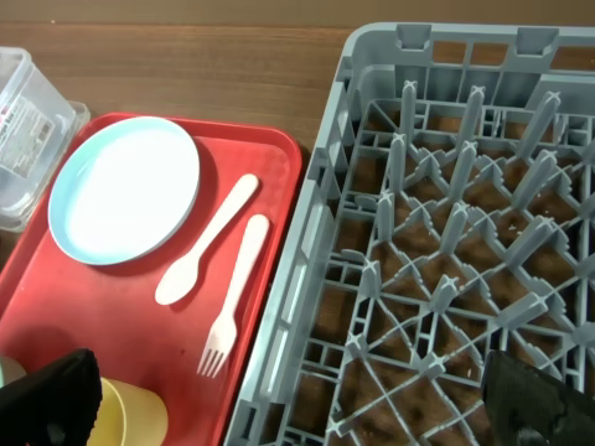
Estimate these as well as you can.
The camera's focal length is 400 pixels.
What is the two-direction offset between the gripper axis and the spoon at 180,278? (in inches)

4.3 in to the left and 5.4 in down

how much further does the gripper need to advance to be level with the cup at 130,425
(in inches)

4.9 in

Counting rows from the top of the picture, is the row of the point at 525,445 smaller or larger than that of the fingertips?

larger

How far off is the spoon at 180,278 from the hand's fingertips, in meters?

0.311 m

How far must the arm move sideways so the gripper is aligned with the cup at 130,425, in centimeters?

11.4 cm to the left

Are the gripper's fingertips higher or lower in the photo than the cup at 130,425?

higher

